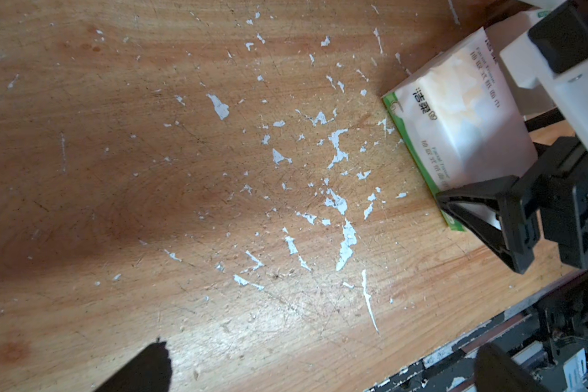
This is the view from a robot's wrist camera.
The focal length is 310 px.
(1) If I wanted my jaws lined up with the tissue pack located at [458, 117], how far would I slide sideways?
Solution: 11.3 centimeters to the right.
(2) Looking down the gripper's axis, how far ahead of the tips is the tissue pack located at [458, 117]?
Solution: 17.9 centimeters.
